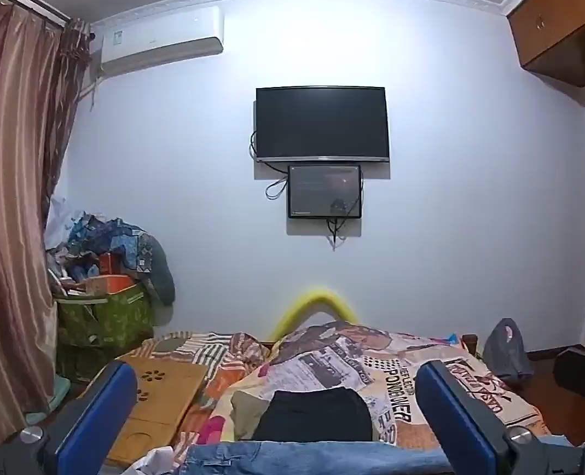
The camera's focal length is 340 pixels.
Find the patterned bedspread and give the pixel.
(399, 371)
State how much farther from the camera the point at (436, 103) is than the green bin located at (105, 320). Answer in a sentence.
The depth offset of the point at (436, 103) relative to the green bin located at (105, 320) is 0.27 meters.
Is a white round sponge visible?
nope
